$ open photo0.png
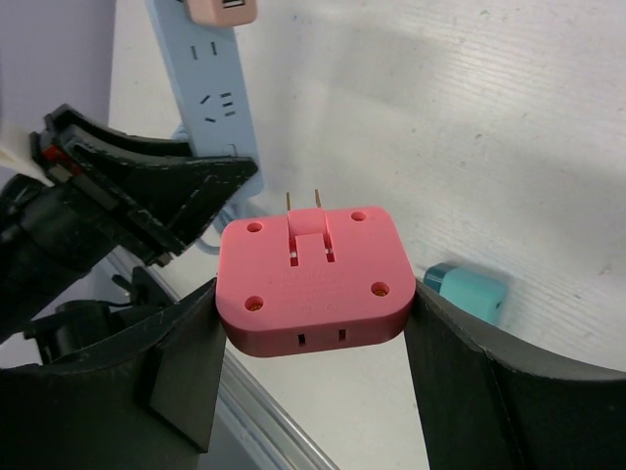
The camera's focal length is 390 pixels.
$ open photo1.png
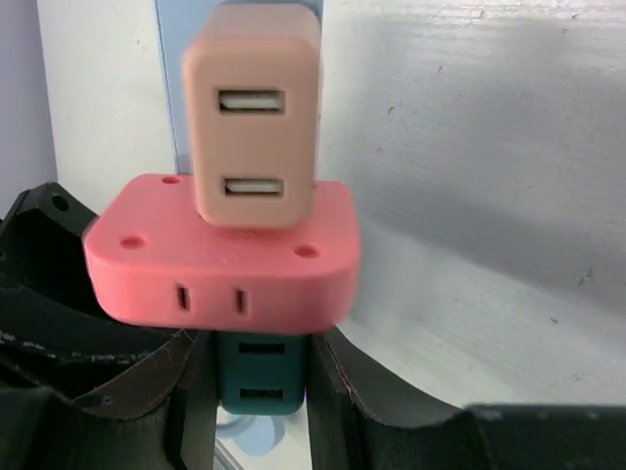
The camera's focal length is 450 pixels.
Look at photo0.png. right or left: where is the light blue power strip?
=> Left
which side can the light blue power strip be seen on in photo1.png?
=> Left
